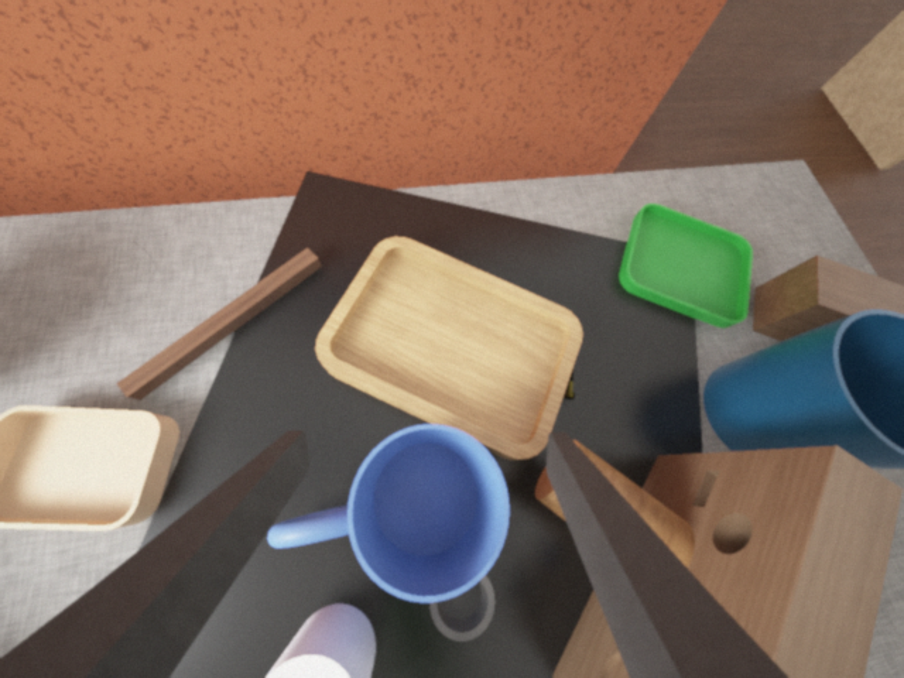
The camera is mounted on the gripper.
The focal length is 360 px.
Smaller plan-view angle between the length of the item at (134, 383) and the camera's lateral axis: 46 deg
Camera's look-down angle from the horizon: 69 deg
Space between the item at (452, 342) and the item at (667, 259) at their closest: 6.4 centimeters
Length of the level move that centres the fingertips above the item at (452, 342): 7.8 centimeters
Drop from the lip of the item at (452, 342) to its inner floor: 1.1 centimeters
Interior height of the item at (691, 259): 0.8 centimeters
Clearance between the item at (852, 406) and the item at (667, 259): 2.7 centimeters
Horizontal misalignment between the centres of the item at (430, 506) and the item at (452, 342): 9.9 centimeters
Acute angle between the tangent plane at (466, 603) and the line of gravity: 90 deg
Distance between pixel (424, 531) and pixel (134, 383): 19.5 centimeters
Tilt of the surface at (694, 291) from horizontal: 0 deg
